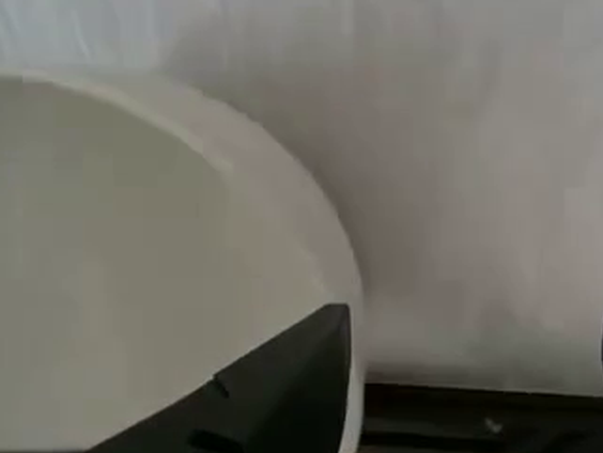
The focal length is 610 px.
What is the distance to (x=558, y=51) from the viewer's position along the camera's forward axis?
6.27 inches

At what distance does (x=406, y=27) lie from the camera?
0.172 meters

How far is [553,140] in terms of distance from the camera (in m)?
0.168

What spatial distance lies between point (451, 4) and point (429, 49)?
14 millimetres

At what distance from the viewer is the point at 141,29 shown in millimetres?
196

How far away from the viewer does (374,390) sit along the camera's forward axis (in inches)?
8.69

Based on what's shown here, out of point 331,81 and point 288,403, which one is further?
point 331,81

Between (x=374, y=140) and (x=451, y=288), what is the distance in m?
0.055

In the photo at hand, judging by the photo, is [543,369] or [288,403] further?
[543,369]

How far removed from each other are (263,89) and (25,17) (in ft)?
0.249

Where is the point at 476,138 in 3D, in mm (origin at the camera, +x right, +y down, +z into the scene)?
(52, -26, 176)

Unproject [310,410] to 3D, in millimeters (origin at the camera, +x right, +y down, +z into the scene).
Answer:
(2, 24, 82)

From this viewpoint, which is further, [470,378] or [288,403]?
[470,378]

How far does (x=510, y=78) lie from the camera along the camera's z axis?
0.547ft

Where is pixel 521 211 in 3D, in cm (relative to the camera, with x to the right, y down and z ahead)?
(6.7, -0.5, 17.9)

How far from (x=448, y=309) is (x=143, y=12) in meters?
0.132

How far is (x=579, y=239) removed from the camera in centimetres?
17.5

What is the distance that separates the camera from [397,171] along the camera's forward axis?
19.0 cm

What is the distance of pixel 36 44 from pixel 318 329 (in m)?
0.157

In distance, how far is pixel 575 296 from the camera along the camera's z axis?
18.1 cm

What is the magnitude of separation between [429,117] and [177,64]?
7.9 centimetres
